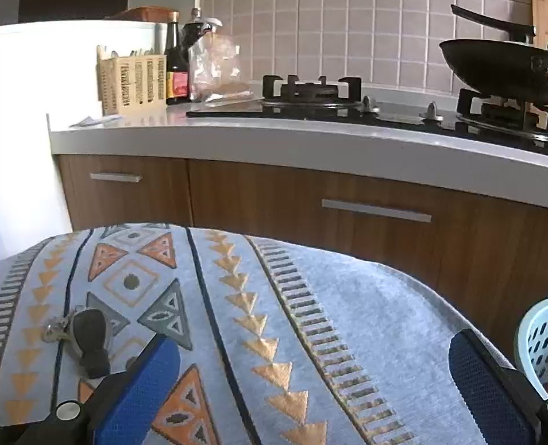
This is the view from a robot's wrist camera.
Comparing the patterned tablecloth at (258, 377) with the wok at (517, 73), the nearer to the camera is the patterned tablecloth.
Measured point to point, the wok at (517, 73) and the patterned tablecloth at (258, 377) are fifty-six centimetres apart.
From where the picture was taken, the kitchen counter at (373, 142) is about thirty-nine centimetres away.
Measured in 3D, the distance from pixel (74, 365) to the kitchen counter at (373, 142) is thirty-eight centimetres.
